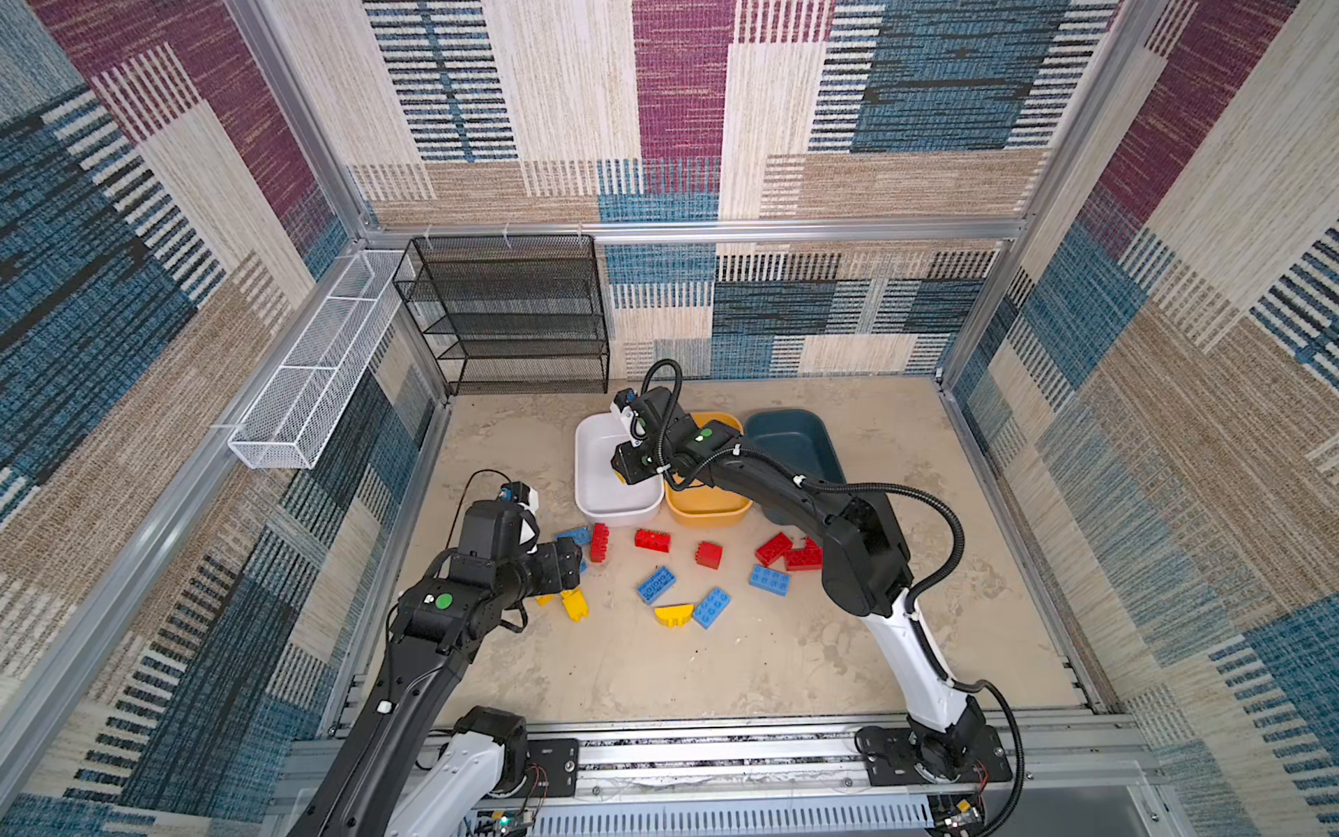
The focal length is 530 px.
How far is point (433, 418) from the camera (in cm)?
124.2
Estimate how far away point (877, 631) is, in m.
0.62
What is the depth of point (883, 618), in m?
0.59
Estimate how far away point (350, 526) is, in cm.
91.7
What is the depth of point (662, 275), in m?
1.06
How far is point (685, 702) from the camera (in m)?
0.81
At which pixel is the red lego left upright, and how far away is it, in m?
(601, 532), 0.968 m
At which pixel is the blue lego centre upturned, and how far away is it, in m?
(658, 583), 0.908 m
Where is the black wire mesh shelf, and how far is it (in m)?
(498, 314), 1.122 m
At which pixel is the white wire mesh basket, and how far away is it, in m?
(368, 293), 0.912 m
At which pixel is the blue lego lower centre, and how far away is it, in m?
(715, 603), 0.887 m
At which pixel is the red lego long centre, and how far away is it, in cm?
(644, 538), 95.2 cm
